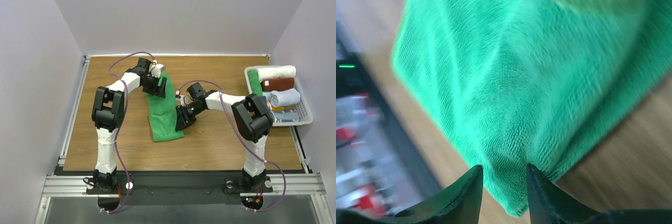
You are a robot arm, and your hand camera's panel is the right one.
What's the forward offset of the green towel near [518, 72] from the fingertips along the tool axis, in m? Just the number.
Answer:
0.025
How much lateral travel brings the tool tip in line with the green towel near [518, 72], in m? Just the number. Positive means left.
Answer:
-0.008
